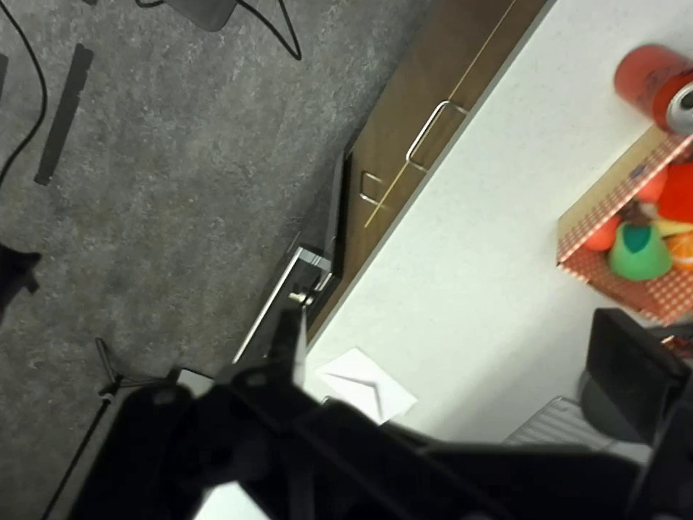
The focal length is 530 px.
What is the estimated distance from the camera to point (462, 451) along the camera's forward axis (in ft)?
0.320

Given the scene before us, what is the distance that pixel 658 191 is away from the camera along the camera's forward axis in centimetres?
65.3

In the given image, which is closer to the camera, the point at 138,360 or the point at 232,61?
the point at 232,61

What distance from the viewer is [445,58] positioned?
3.092ft

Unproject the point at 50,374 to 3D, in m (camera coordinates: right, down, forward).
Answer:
(-1.312, 0.508, 2.335)

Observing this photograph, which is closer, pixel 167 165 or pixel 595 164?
pixel 595 164

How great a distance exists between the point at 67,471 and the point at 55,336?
0.984m

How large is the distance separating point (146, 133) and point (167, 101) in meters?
0.140

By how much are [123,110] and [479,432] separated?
4.520 feet

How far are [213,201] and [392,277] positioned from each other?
115.1cm

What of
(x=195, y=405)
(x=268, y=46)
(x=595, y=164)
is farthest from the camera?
(x=268, y=46)

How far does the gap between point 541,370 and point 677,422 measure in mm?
840

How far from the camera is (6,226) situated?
6.243 feet

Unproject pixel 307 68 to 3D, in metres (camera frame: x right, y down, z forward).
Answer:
(-0.112, -0.543, 1.504)

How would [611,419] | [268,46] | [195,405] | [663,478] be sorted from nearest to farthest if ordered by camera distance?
[663,478]
[195,405]
[611,419]
[268,46]

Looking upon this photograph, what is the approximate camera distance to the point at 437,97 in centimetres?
87.0

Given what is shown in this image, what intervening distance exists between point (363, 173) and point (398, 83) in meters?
0.316

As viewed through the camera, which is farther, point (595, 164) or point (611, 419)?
point (611, 419)

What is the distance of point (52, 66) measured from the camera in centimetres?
157.1

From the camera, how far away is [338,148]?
1634 mm

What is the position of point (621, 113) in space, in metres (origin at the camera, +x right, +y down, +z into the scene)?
(0.327, -0.174, 0.634)

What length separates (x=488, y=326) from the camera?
827 mm

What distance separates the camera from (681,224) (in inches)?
26.05
